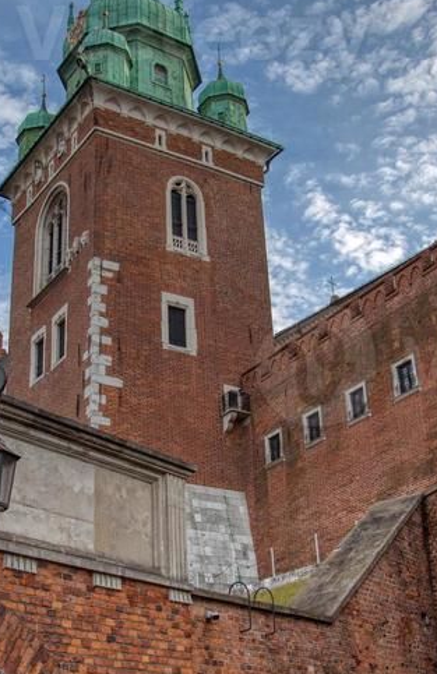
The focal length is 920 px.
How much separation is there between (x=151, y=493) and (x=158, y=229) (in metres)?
18.6

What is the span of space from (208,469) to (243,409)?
220cm

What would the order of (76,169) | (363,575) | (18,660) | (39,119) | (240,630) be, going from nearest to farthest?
1. (18,660)
2. (240,630)
3. (363,575)
4. (76,169)
5. (39,119)

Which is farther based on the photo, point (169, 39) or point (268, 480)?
point (169, 39)

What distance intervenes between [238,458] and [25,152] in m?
13.6

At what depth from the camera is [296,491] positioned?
24.8 metres

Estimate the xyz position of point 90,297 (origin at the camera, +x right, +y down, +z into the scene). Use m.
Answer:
(-3.63, -1.09, 25.86)

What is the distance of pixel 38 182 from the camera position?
3144 centimetres

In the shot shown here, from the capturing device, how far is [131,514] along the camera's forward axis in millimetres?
9763

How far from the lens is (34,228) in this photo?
31084mm

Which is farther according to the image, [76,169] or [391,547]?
[76,169]

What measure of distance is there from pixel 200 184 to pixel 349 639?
64.5ft

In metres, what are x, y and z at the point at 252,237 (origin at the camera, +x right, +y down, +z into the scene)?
(1.08, -3.22, 30.31)

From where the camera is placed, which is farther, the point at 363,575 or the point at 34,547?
the point at 363,575

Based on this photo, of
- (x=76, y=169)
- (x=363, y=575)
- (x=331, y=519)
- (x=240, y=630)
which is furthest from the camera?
(x=76, y=169)

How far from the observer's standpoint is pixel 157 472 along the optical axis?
1012 centimetres

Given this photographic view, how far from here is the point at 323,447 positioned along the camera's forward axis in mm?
24408

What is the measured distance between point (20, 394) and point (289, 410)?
914cm

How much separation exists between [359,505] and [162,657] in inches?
551

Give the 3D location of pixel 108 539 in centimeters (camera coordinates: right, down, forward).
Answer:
(-114, 210, 940)

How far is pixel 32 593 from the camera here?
27.1ft

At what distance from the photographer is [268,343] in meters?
29.0

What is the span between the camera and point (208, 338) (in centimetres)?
2753
